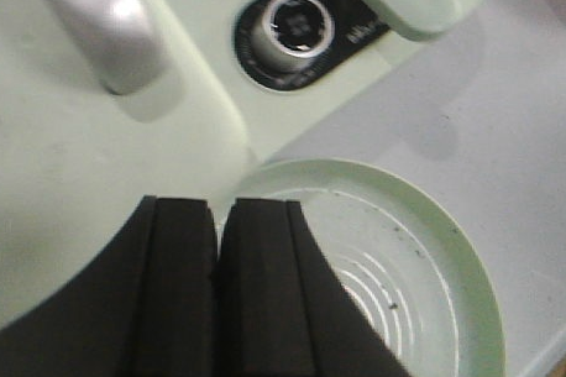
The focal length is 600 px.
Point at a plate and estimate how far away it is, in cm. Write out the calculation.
Location: (403, 260)
Opposite edges: (298, 160), (503, 372)
Size in the image = √((503 − 298)² + (372 − 160)²) = 295 px
Real size ≈ 14.7 cm
Distance from the camera = focal length × real size / size in the image = 600 × 14.7 / 295 = 29.9 cm
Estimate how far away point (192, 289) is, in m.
0.09
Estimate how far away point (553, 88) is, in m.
0.39
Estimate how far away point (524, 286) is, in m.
0.34
